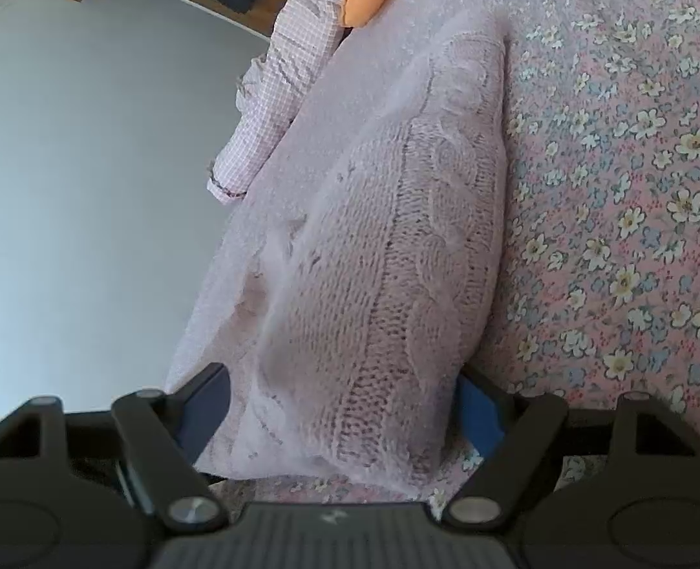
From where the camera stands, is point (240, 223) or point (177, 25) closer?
point (240, 223)

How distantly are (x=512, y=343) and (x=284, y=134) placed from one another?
0.963 m

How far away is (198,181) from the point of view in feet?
8.437

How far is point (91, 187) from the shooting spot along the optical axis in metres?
2.206

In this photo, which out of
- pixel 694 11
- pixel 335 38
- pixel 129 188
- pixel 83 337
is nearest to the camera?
pixel 694 11

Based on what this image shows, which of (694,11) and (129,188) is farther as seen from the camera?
(129,188)

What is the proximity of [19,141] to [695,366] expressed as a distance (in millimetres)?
2808

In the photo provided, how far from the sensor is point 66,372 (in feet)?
5.955

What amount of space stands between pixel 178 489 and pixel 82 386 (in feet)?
7.034

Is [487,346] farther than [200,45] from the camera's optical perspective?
No

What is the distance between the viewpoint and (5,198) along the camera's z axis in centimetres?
192.1

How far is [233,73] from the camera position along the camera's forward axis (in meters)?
3.059

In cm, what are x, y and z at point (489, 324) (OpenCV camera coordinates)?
(4.6, 1.4, 15.4)

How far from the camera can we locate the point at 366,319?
0.132 metres

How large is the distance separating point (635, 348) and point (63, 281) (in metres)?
2.318

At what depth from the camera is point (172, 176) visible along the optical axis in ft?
8.191

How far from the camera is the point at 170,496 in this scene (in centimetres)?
6.0

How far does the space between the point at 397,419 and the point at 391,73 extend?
39.9 centimetres

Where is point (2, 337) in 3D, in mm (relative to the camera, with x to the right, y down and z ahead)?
(-1505, 249, 1692)

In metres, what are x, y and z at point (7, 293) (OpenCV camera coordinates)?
(-1.540, 0.059, 1.778)

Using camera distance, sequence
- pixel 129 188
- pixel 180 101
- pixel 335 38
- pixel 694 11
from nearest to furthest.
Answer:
pixel 694 11
pixel 335 38
pixel 129 188
pixel 180 101

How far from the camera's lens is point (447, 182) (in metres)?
0.157
